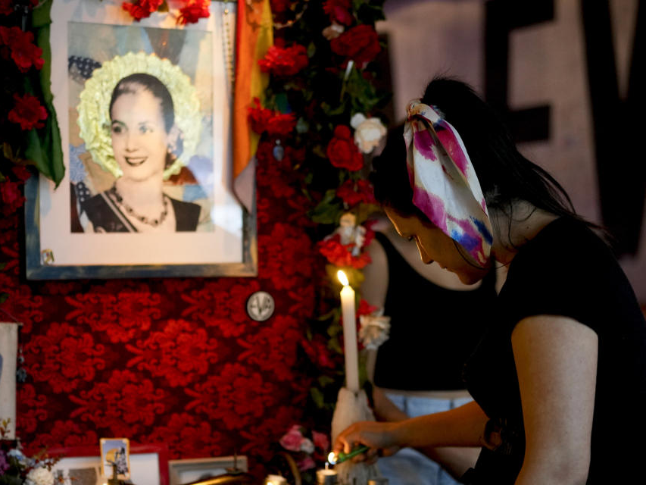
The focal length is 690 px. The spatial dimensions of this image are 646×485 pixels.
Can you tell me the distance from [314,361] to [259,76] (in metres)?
0.88

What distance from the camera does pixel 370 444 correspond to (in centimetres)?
166

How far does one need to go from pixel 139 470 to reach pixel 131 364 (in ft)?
0.99

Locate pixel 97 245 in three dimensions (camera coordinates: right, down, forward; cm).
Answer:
(-64, 1, 194)

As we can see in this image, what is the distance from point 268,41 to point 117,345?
1002 millimetres

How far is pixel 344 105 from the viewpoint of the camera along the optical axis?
207 cm

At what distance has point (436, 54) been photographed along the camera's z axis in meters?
2.94

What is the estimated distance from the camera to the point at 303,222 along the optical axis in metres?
2.14

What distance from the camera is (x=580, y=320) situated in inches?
38.8

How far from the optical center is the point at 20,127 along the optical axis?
6.17ft

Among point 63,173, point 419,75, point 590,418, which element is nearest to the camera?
point 590,418

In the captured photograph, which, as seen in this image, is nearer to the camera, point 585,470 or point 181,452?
point 585,470

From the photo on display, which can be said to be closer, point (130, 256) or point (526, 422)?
point (526, 422)

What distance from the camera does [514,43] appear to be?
9.69ft

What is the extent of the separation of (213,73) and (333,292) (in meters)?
0.75

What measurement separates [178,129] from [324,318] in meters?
0.71

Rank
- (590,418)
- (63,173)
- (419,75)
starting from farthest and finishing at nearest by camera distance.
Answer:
(419,75)
(63,173)
(590,418)

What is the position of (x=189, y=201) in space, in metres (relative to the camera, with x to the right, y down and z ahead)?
(-0.39, -0.12, 2.02)

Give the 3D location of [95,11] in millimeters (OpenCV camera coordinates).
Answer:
(-643, -651, 1946)

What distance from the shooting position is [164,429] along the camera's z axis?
204cm

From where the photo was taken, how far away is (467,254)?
1.19m

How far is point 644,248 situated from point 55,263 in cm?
227

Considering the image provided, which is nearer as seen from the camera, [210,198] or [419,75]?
[210,198]
